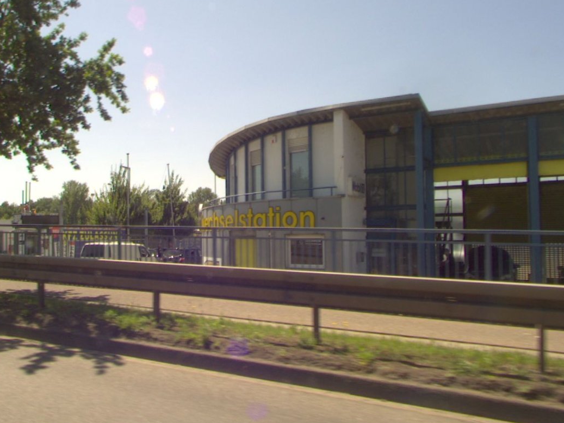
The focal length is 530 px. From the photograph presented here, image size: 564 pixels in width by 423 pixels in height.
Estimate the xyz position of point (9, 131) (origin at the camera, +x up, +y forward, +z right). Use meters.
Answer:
(1.46, 9.40, -5.13)

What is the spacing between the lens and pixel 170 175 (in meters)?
33.6

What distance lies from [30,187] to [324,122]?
17813 mm

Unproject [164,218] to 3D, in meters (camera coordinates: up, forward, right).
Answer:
(-0.48, 37.45, -8.45)

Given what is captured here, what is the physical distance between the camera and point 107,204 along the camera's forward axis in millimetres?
31958

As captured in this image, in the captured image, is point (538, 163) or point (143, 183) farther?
point (143, 183)

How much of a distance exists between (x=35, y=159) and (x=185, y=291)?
6.14m

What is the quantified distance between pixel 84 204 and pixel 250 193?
15403 mm

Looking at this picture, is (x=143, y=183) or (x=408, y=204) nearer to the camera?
(x=408, y=204)

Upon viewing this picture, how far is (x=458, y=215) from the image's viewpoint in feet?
97.1

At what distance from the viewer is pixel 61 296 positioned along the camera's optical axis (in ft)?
29.1

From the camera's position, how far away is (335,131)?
18786mm

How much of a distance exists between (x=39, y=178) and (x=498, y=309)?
29.6 feet

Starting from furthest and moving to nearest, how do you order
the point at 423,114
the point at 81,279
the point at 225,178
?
the point at 225,178 → the point at 423,114 → the point at 81,279

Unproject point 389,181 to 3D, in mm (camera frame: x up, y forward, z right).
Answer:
(1068, 20598, 3866)

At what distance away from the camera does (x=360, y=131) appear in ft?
67.0

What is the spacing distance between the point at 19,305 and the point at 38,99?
3.10 metres

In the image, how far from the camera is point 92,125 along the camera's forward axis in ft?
29.3

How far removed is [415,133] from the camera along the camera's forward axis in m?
18.2

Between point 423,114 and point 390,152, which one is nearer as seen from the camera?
point 423,114

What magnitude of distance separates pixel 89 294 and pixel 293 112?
12161 mm

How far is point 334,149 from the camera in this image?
1899 cm

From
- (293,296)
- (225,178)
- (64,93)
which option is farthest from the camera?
(225,178)
